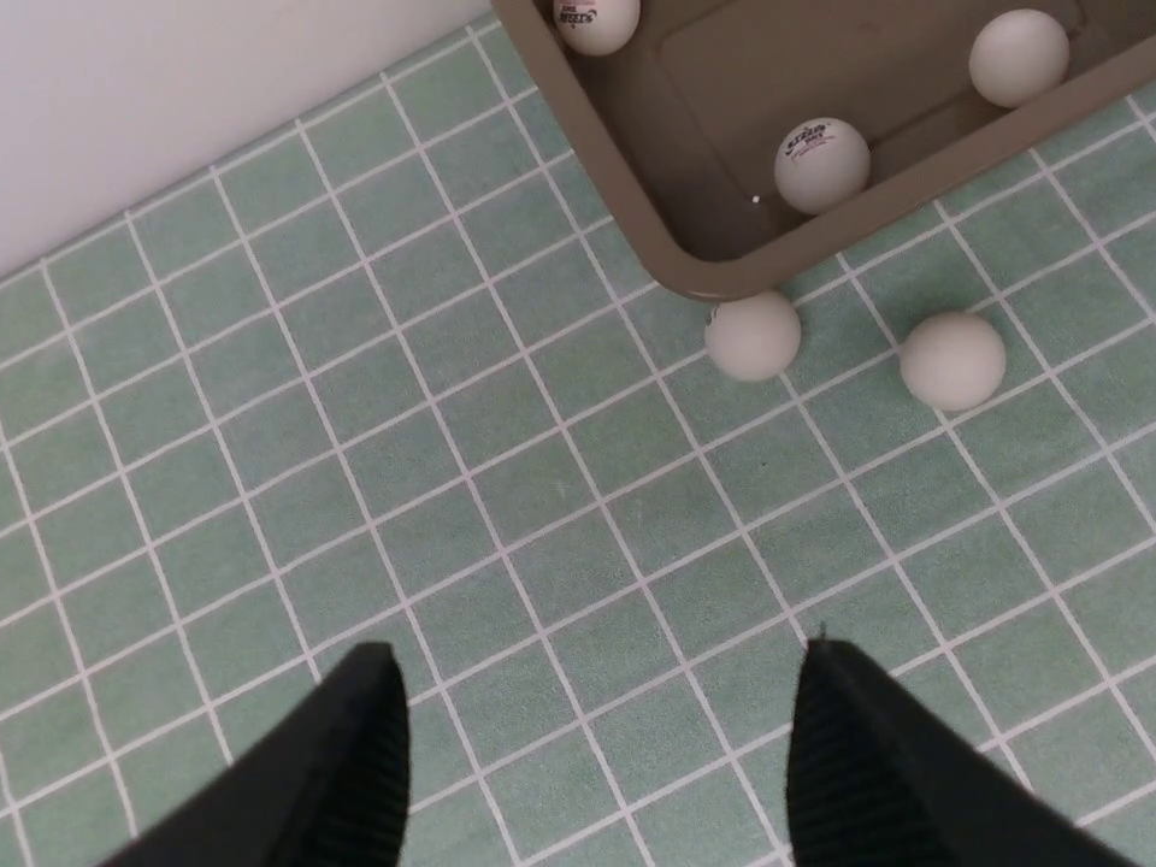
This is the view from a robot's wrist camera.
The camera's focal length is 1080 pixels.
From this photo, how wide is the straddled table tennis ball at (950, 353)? approx. 4 cm
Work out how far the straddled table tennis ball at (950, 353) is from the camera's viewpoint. approx. 43 cm
